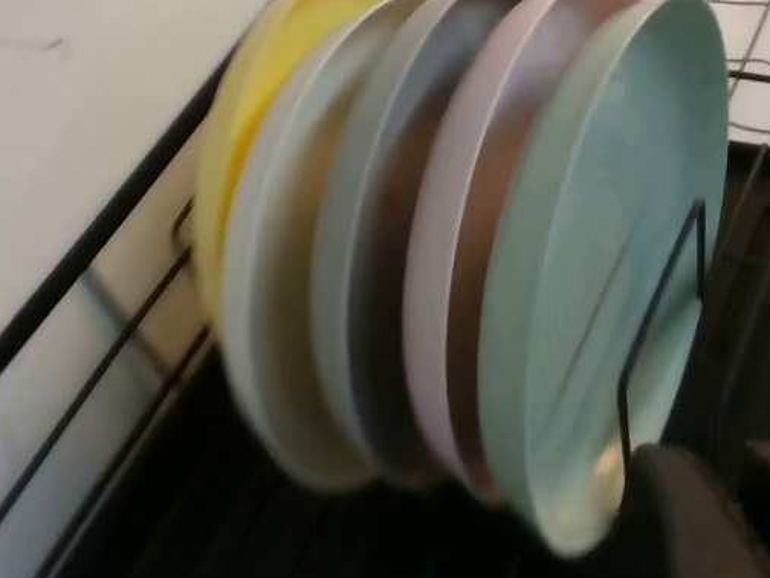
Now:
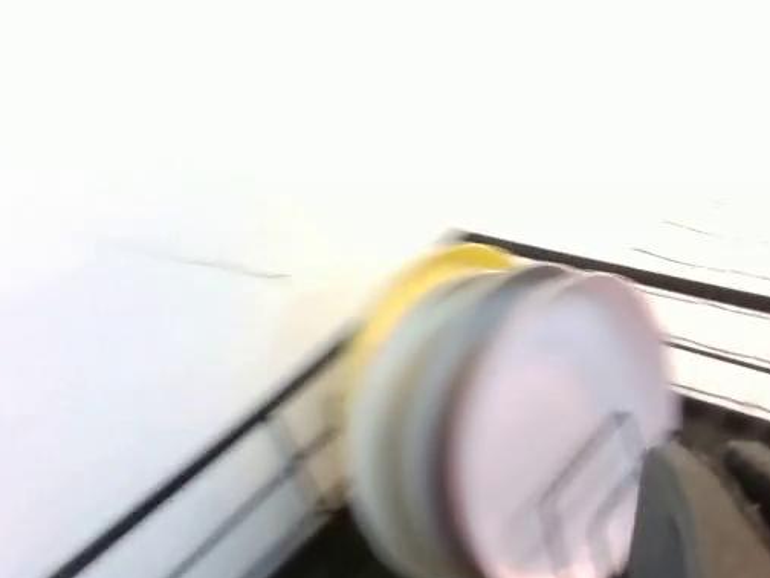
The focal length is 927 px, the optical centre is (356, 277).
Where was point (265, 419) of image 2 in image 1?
[63, 290]
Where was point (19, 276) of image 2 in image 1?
out of view
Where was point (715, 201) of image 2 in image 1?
out of view
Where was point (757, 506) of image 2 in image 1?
on the gripper
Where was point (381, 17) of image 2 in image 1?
out of view
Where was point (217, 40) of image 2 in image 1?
out of view
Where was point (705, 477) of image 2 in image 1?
on the gripper
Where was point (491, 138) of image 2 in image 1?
out of view
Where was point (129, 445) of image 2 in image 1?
out of view
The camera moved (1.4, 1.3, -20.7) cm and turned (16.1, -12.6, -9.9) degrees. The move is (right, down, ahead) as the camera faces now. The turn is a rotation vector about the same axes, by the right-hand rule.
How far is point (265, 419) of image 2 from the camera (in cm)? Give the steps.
Same point in image 1: (63, 290)
Lens distortion: small
Without the rotation = (63, 290) rotated by (-16.1, 12.6, 9.9) degrees = (249, 518)
Parallax in y = 518 - 419 = 99 px
Pixels from centre = 518 - 277 = 241 px
Depth = (focal length * move down - pixels from centre * move ahead) / parallax = (927 * 1.3 - 241 * (-20.7)) / 99 = (1205.1 - (-4988.7)) / 99 = 6193.8 / 99 = 62.6 cm
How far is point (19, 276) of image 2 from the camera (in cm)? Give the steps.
Same point in image 1: out of view, so can't triangulate
Estimated depth: about 47.4 cm
